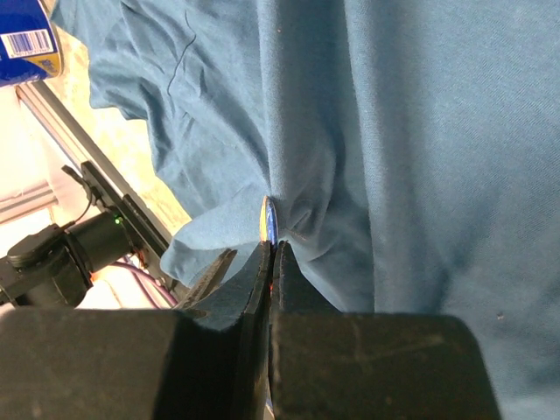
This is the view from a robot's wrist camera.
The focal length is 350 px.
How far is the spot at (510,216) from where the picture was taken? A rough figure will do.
13 centimetres
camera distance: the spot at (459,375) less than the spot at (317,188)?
yes
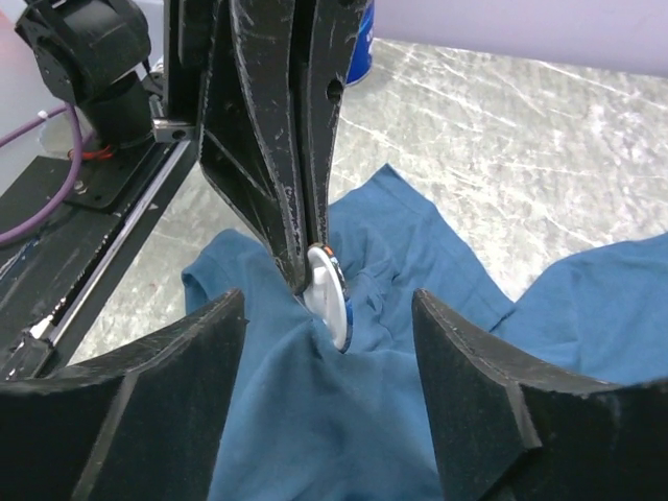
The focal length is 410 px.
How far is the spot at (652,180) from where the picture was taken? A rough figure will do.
40 centimetres
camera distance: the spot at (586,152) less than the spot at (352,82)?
yes
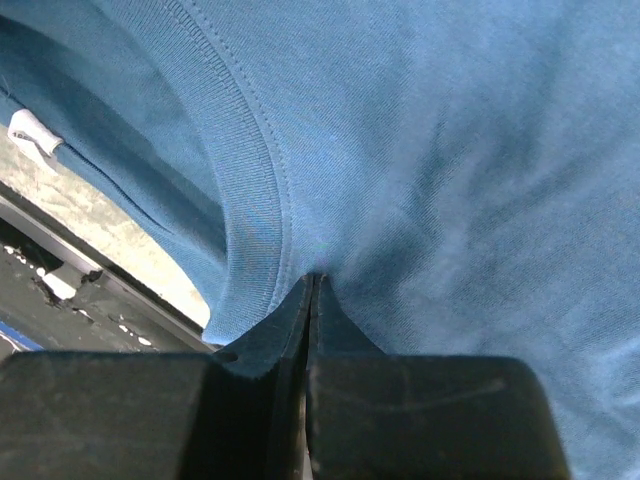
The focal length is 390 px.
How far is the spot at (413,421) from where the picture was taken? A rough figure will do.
3 centimetres
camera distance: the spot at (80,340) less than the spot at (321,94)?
no
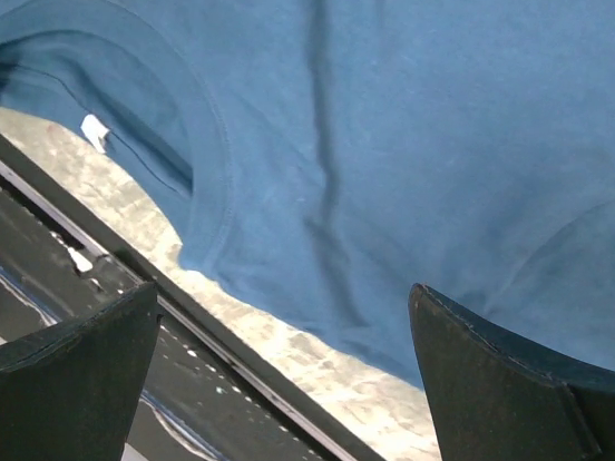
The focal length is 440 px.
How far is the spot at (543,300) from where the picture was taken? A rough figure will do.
21 centimetres
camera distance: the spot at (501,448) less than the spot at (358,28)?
yes
